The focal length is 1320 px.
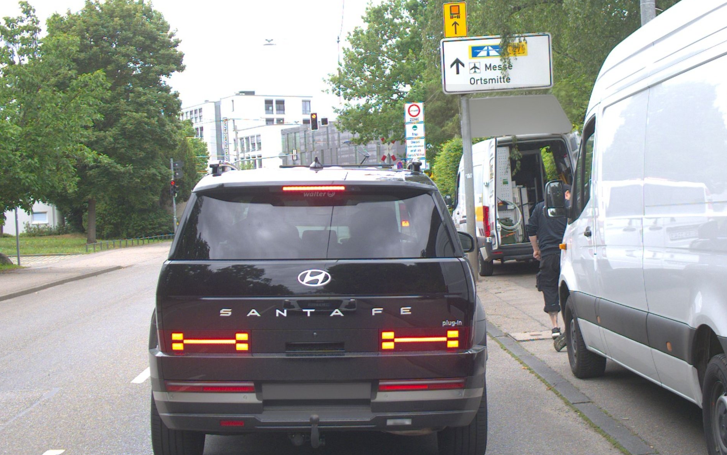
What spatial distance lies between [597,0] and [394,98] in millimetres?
42654

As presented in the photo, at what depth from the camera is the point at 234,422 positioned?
6708 mm

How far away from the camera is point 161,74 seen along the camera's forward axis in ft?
197

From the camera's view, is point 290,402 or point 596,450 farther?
point 596,450

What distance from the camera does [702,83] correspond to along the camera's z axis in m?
6.97

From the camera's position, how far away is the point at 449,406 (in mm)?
6689

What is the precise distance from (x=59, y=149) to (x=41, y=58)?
3.27 meters

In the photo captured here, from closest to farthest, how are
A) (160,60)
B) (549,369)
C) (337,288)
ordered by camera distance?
1. (337,288)
2. (549,369)
3. (160,60)

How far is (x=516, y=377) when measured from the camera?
11.6m

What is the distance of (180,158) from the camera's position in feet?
238

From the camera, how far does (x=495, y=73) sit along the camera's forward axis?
78.7 feet

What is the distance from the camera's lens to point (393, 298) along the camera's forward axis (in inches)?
262

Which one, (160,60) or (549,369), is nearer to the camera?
(549,369)

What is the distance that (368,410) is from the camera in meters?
6.78

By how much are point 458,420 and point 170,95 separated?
5442 centimetres

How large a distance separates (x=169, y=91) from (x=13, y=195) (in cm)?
2437

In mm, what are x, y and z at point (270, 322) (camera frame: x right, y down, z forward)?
(-469, 479, 6672)

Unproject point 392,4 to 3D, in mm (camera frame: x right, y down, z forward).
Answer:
(1366, -10580, 63023)

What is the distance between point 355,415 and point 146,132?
5844cm

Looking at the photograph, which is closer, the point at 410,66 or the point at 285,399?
the point at 285,399

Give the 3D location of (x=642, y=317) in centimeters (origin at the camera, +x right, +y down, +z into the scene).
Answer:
(175, 56, 827)

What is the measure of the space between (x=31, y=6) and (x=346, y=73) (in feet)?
96.7

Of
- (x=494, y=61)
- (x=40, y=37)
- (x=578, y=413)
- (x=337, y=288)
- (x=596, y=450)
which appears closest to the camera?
(x=337, y=288)
